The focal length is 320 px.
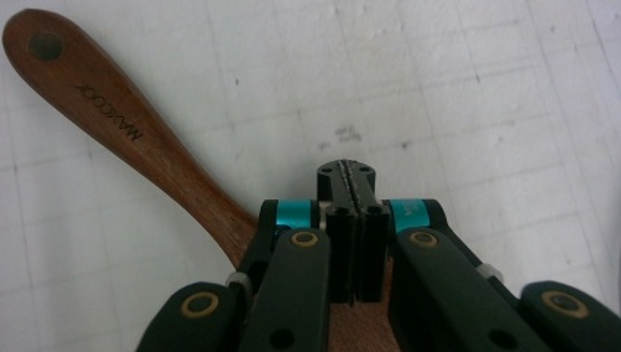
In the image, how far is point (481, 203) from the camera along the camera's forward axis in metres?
0.116

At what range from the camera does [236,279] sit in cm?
6.5

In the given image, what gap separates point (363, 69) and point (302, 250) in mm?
78

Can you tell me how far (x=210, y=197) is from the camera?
0.091 m

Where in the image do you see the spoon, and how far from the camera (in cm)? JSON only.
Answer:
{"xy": [125, 123], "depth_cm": 8.8}

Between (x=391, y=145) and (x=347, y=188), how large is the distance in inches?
1.58

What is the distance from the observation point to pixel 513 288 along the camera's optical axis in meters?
0.114

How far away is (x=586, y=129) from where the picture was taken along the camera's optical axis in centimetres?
12.2

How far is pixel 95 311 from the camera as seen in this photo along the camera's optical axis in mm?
102

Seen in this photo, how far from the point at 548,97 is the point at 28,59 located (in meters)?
0.173

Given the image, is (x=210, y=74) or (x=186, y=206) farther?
(x=210, y=74)

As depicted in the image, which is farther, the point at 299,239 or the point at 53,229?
the point at 53,229

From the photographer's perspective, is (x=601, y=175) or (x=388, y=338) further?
(x=601, y=175)

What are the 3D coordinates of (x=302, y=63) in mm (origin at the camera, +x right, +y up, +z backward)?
(-3, 41, -116)

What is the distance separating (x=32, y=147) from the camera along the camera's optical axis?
4.21 inches

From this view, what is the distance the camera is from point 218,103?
11.3 cm

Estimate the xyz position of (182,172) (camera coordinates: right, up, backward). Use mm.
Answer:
(-36, 1, -89)

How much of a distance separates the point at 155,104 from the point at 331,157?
0.212 feet
